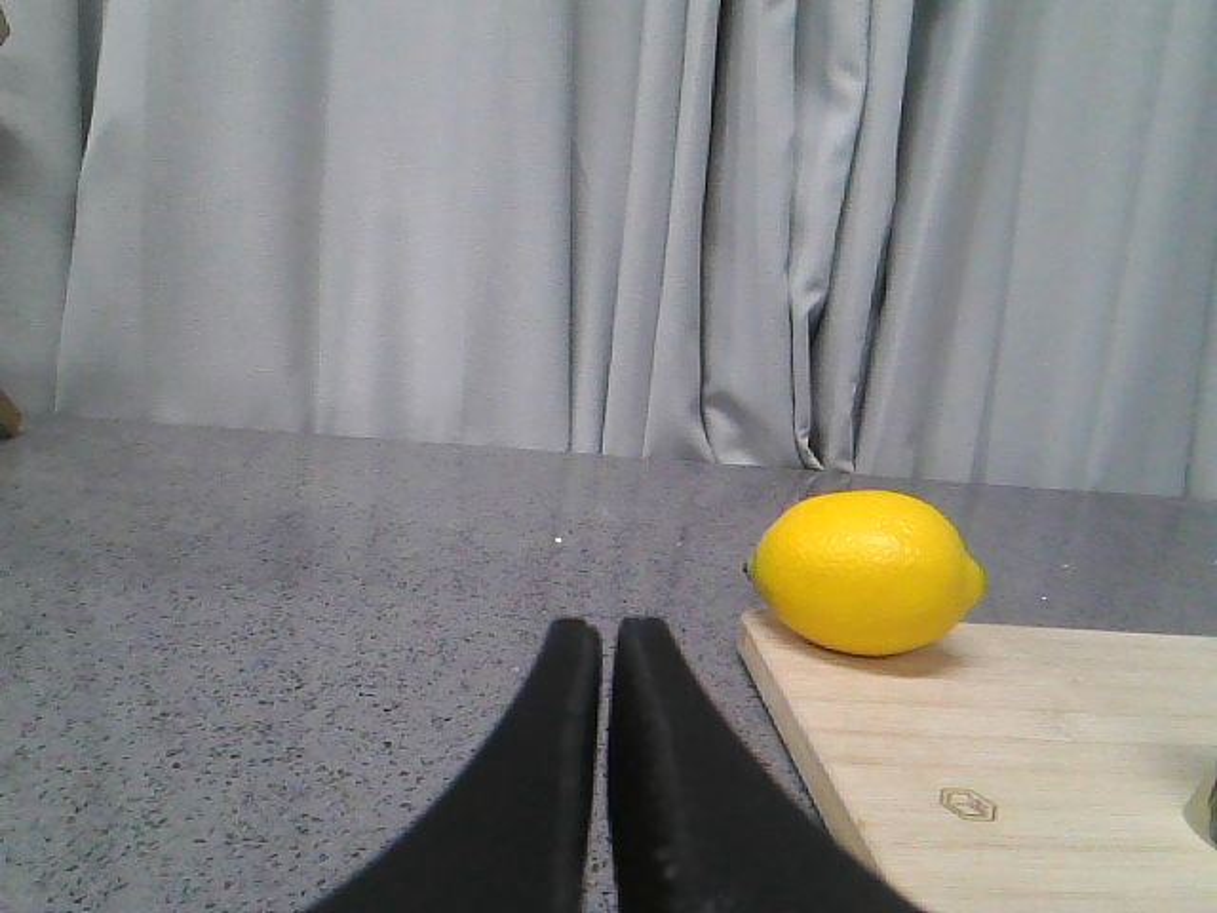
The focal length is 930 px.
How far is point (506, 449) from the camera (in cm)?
71.5
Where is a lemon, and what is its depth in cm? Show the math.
Position in the image: (869, 573)
Endpoints: (797, 502), (936, 642)
Span in pixels = sqrt((936 - 797)^2 + (642 - 502)^2) = 197 px
Physical span ≈ 7.5 cm
Distance = focal length * physical span / span in pixels = 930 * 7.5 / 197 = 35.4 cm
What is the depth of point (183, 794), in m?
0.29
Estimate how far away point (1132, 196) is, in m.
0.73
